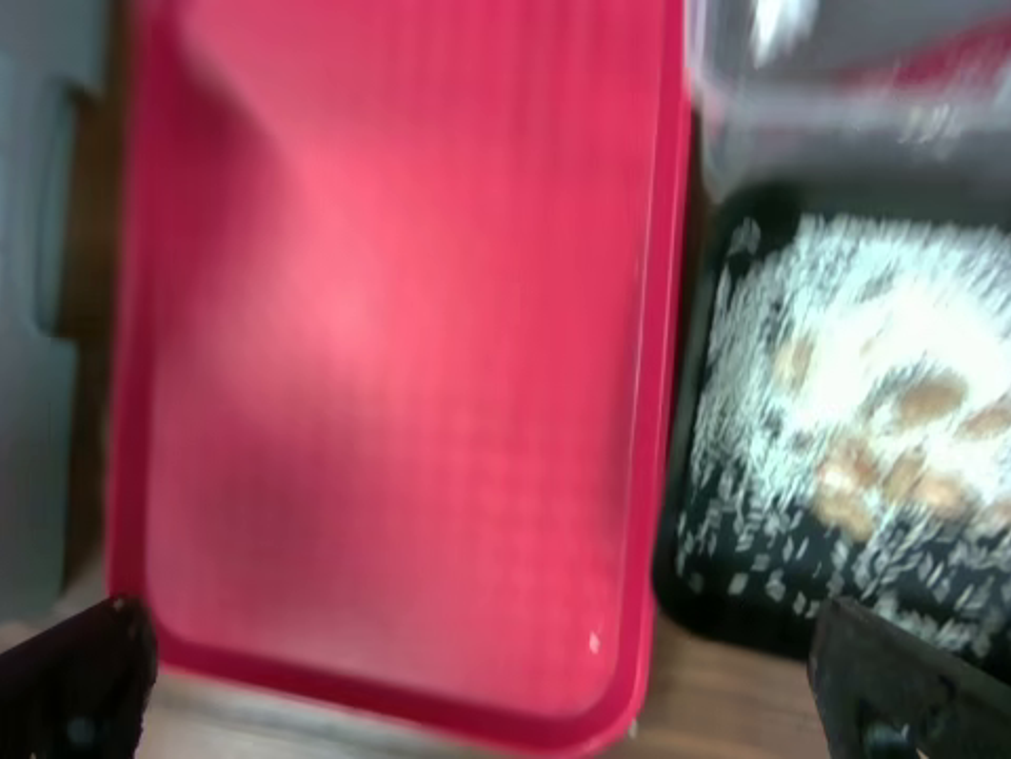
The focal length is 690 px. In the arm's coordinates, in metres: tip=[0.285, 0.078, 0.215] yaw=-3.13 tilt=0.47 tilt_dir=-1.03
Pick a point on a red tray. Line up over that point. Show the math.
Red tray: pixel (401, 254)
Spot straight below the gripper: (608, 442)
Error right in the image ≈ -0.105 m
Error up in the image ≈ 0.092 m
Image right, in the arm's axes = (cos(yaw), sin(yaw)) = (cos(-3.13), sin(-3.13)) = (-1.000, -0.012)
Image up, in the arm's axes = (-sin(yaw), cos(yaw)) = (0.012, -1.000)
Move = error right × image right + error up × image up = -0.105 × (-1.000, -0.012) + 0.092 × (0.012, -1.000) = (0.106, -0.091) m
Target = tip + move = (0.285, 0.078) + (0.106, -0.091) = (0.391, -0.013) m
Distance to move = √(0.106² + (-0.091)²) = 0.140 m
Lined up to begin with (within 0.02 m)? 0.140 ≥ 0.02, so no
